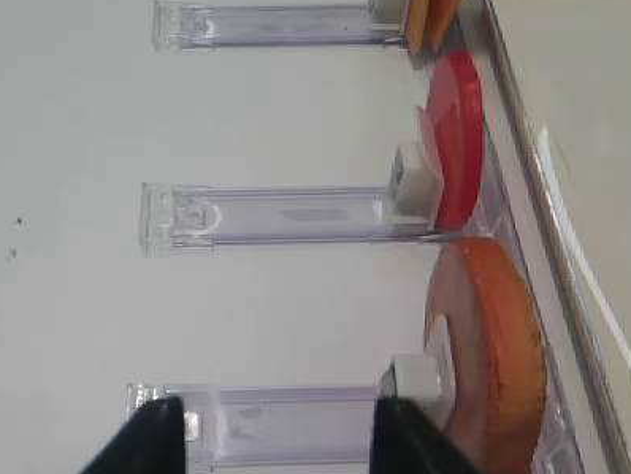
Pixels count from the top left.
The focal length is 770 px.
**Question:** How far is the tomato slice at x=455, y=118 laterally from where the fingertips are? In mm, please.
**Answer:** 81 mm right

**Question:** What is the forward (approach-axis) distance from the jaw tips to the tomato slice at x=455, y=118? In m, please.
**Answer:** 0.234 m

